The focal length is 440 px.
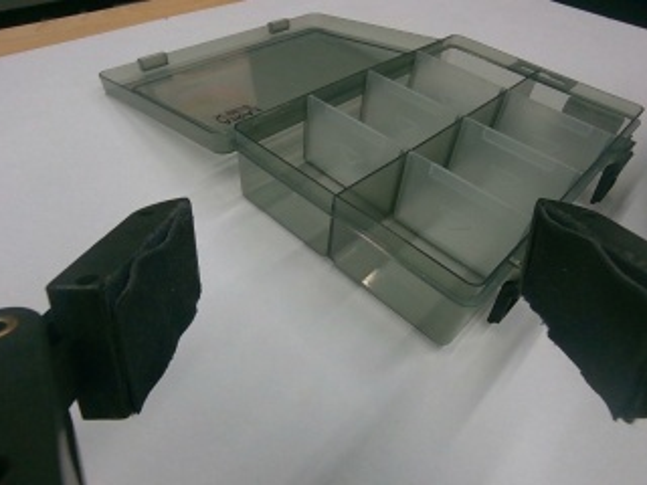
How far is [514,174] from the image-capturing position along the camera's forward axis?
0.22 m

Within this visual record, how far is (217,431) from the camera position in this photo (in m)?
0.15

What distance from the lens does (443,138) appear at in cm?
21.7

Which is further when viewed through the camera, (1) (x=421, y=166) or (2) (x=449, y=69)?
(2) (x=449, y=69)

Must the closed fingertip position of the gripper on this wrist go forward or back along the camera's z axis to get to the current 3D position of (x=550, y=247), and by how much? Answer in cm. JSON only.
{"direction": "back", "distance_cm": 2.0}

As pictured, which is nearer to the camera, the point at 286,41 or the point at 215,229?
the point at 215,229

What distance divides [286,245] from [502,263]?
0.10m

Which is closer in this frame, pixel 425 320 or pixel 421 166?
pixel 425 320

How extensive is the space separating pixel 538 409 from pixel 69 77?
0.34 metres

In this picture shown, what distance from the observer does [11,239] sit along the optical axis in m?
0.20

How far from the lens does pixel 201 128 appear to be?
0.23m

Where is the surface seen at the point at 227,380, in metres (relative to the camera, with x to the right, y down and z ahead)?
(-0.035, 0.050, 0.160)

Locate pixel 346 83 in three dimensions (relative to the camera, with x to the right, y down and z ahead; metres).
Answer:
(0.013, -0.090, 0.247)

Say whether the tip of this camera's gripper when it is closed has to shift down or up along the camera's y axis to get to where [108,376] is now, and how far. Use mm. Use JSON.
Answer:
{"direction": "down", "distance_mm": 26}

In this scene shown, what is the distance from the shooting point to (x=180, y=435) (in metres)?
0.14

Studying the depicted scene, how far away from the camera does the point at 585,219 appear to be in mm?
87

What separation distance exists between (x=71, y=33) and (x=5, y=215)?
10.01 inches

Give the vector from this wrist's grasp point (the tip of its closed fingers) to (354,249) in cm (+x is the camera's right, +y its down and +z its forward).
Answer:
(0.6, 0.8, 7.5)

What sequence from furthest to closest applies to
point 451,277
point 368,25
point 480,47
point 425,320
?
point 368,25
point 480,47
point 425,320
point 451,277

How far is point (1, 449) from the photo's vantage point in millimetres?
48

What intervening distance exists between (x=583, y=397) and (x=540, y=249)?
0.11m

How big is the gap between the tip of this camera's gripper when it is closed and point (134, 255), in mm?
51

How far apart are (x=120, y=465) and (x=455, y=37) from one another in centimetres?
31.0

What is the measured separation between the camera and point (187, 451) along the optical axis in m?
0.14

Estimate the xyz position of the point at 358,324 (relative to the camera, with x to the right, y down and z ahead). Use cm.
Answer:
(1.5, 3.4, 18.1)

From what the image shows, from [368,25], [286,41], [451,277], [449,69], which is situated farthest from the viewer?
[368,25]

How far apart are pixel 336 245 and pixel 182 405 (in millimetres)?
86
